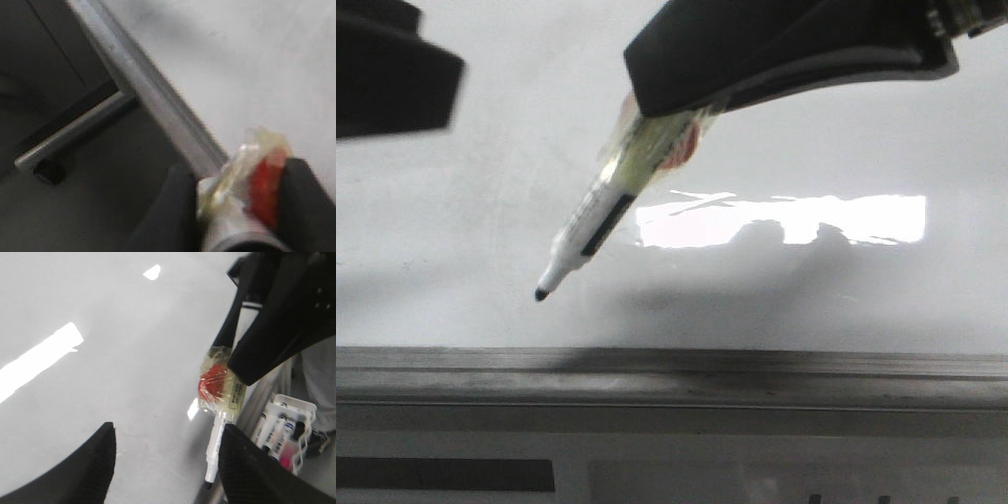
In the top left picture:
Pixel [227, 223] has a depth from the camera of 9.9 centimeters.
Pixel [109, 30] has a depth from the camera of 33.3 centimeters.
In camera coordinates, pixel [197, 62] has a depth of 28.3 centimeters.
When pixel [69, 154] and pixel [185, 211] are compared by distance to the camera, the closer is pixel [185, 211].
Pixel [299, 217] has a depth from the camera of 9.0 centimeters.
